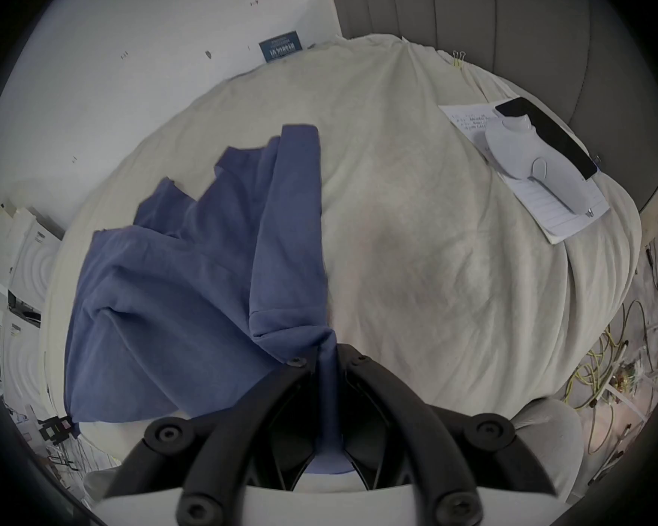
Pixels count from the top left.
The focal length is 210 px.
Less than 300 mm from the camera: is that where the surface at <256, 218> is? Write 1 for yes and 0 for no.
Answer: 1
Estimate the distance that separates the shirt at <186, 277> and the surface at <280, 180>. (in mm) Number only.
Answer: 124
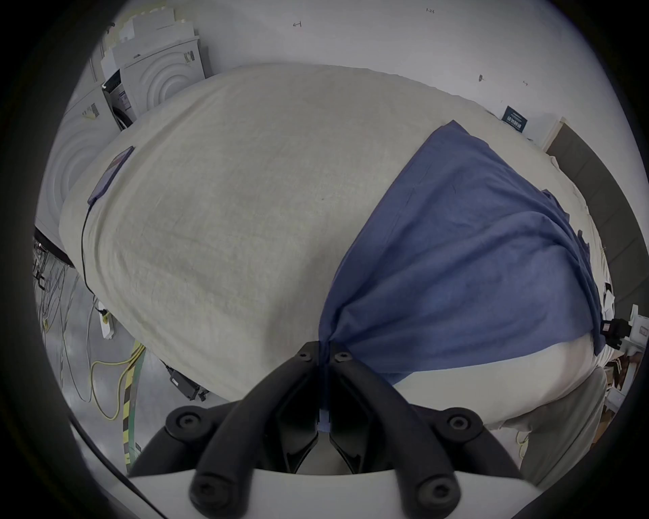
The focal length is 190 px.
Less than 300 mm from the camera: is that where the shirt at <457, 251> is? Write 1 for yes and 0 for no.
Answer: 1
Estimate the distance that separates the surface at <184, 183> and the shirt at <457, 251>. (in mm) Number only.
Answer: 291
